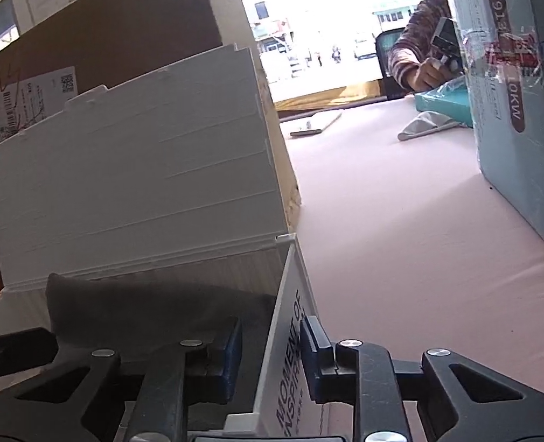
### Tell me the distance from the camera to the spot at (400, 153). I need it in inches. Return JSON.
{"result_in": 21.2}

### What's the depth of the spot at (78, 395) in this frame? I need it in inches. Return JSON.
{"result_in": 2.6}

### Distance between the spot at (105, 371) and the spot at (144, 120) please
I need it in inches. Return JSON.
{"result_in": 5.2}

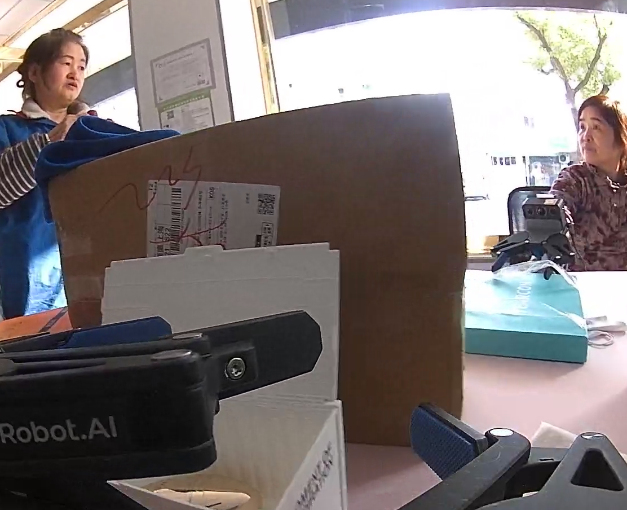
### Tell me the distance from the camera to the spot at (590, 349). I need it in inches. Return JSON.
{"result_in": 17.9}

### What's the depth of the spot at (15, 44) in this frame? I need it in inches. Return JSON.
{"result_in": 95.6}

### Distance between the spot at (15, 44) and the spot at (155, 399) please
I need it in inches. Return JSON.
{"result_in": 147.4}

